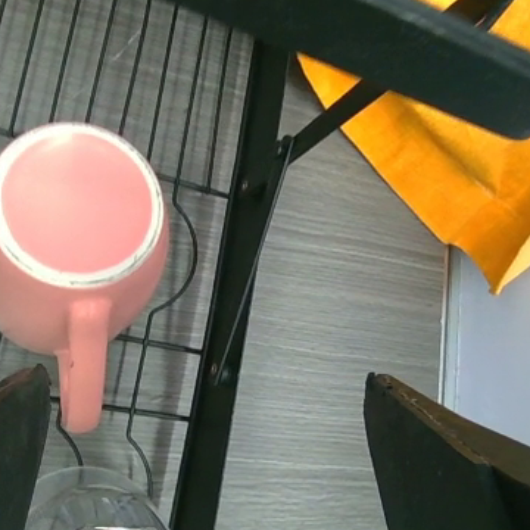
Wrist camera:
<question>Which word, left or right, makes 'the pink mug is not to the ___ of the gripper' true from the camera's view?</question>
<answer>Right</answer>
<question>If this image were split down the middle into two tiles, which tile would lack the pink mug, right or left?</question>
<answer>Right</answer>
